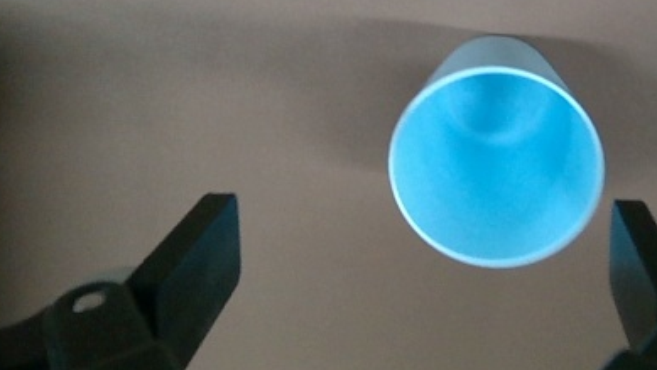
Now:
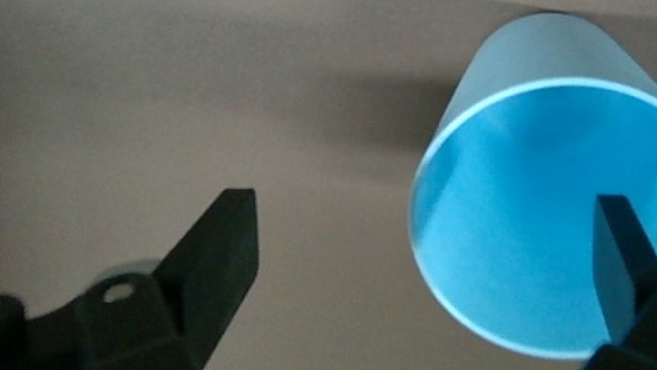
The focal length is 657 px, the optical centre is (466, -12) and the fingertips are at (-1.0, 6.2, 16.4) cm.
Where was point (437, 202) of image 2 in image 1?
[402, 160]
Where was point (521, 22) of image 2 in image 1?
[473, 43]
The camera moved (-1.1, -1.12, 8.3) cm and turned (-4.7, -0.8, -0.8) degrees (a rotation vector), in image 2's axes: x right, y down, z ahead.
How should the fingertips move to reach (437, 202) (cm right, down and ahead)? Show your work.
Match in image 1: (402, 160)
Lens distortion: small
Without the rotation = (402, 160) rotated by (4.7, 0.8, 0.8) degrees = (410, 102)
Parallax in y = 102 - 202 = -100 px
Pixels from centre = 102 - (-12) = 114 px
Depth = (focal length × move down - pixels from centre × move ahead) / parallax = (657 × (-1.12) - 114 × 8.3) / (-100) = (-735.84 - 946.2) / (-100) = -1682.04 / (-100) = 16.8 cm
Right of the camera = (x - centre x) × depth / focal length = (437 - 466) × 16.8 / 657 = -0.7 cm
Down from the camera = (y - centre y) × depth / focal length = (202 - (-12)) × 16.8 / 657 = 5.5 cm
From the fingertips = (right, down, depth) - fingertips = (-0.7, 5.5, 16.8) - (-1.0, 6.2, 16.4) = (0.3, -0.7, 0.4) cm
Would the fingertips close on that exact spot? yes
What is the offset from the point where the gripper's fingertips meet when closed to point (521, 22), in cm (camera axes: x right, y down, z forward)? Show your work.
Match in image 1: (473, 43)
Lens distortion: small
Without the rotation = (473, 43) rotated by (4.7, 0.8, 0.8) degrees = (482, -11)
Parallax in x = 482 - 521 = -39 px
Pixels from centre = 482 - 466 = 16 px
Depth = (focal length × move right - pixels from centre × move ahead) / parallax = (657 × (-1.1) - 16 × 8.3) / (-39) = (-722.7 - 132.8) / (-39) = -855.5 / (-39) = 21.9 cm
Right of the camera = (x - centre x) × depth / focal length = (521 - 466) × 21.9 / 657 = 1.8 cm
Down from the camera = (y - centre y) × depth / focal length = (22 - (-12)) × 21.9 / 657 = 1.1 cm
From the fingertips = (right, down, depth) - fingertips = (1.8, 1.1, 21.9) - (-1.0, 6.2, 16.4) = (2.8, -5.1, 5.5) cm
Would the fingertips close on that exact spot? no
